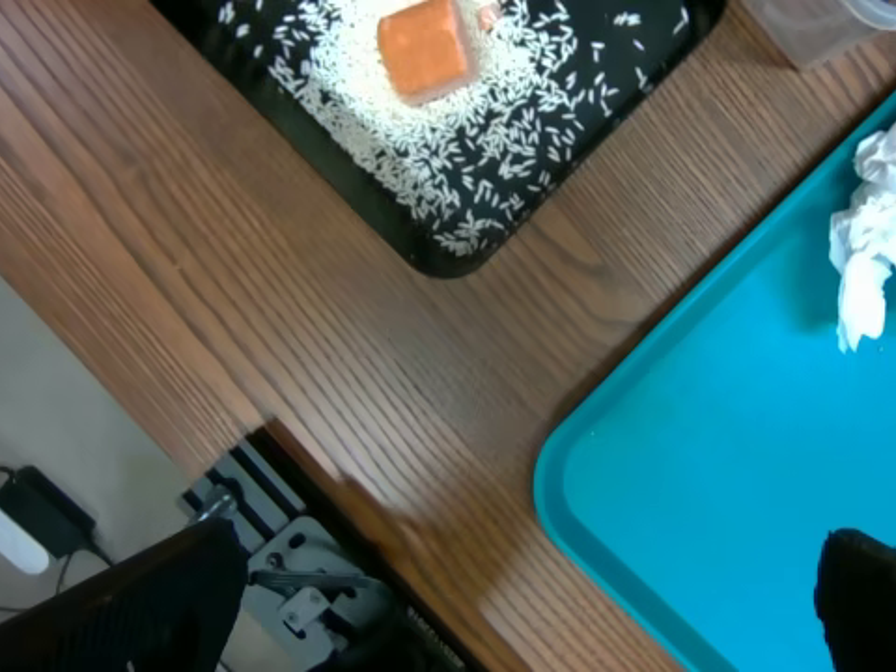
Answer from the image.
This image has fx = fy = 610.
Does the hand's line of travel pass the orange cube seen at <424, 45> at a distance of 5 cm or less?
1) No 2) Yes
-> 1
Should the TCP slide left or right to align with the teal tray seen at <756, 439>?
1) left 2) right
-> 2
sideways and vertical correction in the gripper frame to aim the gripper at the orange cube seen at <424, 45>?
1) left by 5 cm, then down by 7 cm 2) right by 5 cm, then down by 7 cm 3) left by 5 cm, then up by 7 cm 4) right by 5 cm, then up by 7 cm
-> 3
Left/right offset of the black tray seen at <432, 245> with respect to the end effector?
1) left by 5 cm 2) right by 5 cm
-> 1
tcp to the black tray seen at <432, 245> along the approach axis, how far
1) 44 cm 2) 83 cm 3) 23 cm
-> 3
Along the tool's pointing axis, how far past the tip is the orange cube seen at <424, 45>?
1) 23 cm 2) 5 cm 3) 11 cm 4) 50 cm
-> 1
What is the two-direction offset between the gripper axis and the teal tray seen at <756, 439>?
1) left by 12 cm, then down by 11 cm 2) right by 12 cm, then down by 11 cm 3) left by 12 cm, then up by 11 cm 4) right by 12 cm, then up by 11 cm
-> 2
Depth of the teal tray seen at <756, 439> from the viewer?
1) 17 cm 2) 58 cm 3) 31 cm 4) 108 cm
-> 3
